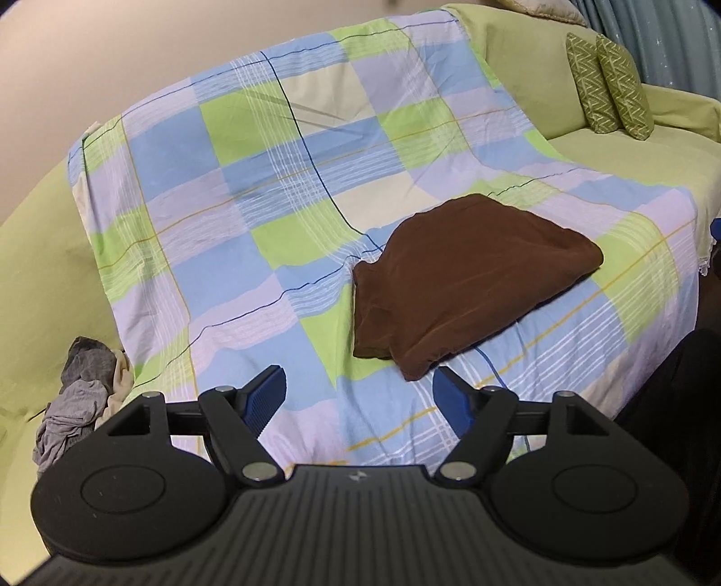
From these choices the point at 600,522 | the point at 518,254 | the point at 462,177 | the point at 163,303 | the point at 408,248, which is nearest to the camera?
the point at 600,522

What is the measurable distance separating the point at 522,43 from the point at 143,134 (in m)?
1.000

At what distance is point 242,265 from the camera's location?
1.853 feet

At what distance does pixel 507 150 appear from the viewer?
0.664 m

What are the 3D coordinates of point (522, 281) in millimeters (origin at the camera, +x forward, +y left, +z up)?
(307, -159, 15)

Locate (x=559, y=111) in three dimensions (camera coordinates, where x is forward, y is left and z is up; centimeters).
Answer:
(79.8, -61.8, 58.2)

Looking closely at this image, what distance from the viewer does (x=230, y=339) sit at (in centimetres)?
41.4

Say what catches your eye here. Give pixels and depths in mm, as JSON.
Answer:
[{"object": "checked sheet", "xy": [280, 189], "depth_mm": 612}, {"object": "folded brown garment", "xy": [468, 288], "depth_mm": 329}]

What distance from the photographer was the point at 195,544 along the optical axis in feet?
0.129

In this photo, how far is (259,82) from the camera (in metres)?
0.559

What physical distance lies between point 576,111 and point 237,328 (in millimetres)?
1171

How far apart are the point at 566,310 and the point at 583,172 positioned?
1.351ft

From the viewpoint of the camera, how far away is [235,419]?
0.259 ft

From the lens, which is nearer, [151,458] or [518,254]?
[151,458]

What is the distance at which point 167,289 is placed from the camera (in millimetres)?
533

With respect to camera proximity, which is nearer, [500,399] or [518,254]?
[500,399]

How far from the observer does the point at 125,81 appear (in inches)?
22.71

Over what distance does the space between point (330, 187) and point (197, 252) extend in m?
0.285
